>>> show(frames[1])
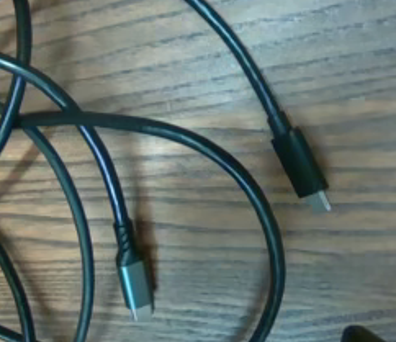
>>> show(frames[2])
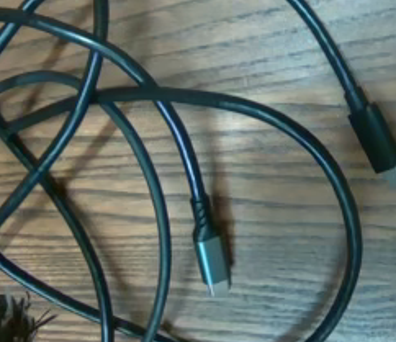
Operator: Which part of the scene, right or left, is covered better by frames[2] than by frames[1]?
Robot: left
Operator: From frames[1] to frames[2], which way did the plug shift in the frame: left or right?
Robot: right
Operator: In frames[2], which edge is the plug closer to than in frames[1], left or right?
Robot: right
